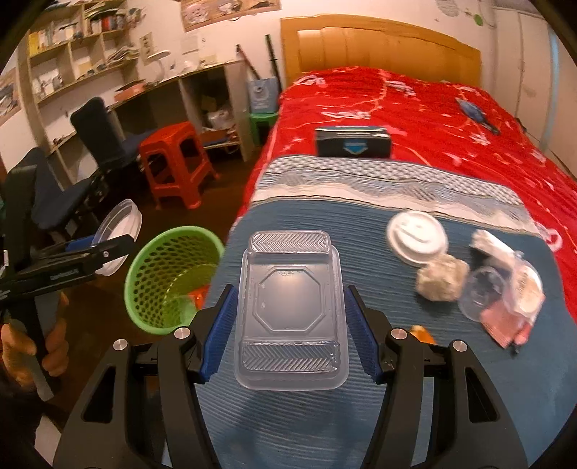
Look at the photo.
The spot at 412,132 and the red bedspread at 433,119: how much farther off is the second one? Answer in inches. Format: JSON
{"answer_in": 5.5}

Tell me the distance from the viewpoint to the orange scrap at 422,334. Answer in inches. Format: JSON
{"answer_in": 6.7}

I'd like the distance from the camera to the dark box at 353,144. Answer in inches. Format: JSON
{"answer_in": 17.5}

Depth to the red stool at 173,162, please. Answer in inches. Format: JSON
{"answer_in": 41.5}

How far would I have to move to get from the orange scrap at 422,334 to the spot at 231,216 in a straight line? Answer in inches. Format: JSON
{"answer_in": 43.2}

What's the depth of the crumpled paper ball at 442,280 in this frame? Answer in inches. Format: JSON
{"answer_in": 7.2}

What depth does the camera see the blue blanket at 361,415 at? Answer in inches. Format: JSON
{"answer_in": 5.5}

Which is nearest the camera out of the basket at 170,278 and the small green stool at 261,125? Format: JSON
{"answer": "basket"}

